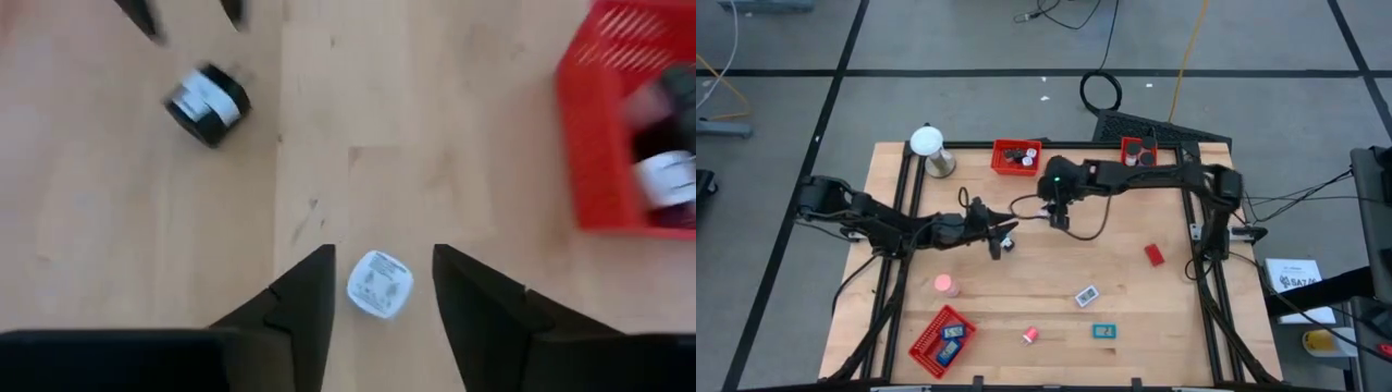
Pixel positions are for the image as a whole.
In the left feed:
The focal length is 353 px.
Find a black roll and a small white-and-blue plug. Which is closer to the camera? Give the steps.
Black roll: pixel (208, 104), depth ~ 20.1 cm
Small white-and-blue plug: pixel (380, 284), depth ~ 17.5 cm
Depths: 17.5 < 20.1
Closer to the camera: small white-and-blue plug
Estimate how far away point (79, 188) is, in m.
0.215
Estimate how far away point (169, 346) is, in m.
0.034
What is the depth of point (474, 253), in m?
0.218
